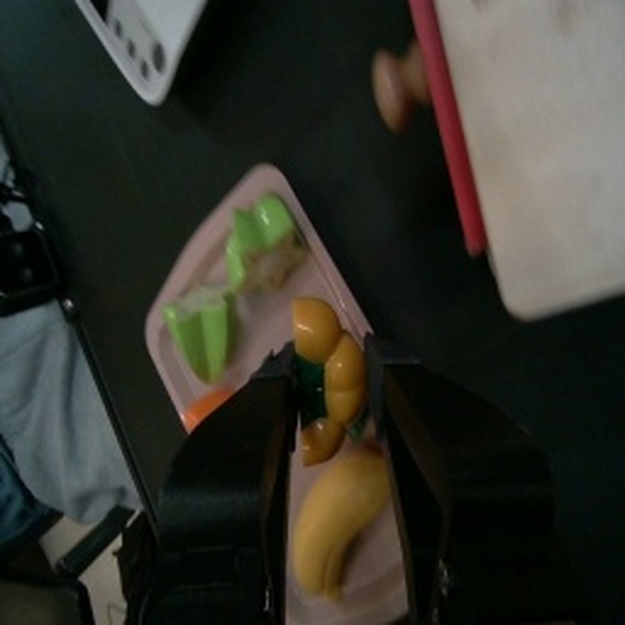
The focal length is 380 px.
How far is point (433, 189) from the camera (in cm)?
21.2
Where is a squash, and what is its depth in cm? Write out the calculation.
Location: (335, 501)
Edges: (303, 501), (362, 531)
Apparent span = sqrt((362 - 303)**2 + (531 - 501)**2) = 66 px
Real span ~ 3.8 cm
Distance from the camera = focal length * real span / apparent span = 380 * 3.8 / 66 = 21.9 cm
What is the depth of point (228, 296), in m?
0.262
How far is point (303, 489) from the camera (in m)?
0.265
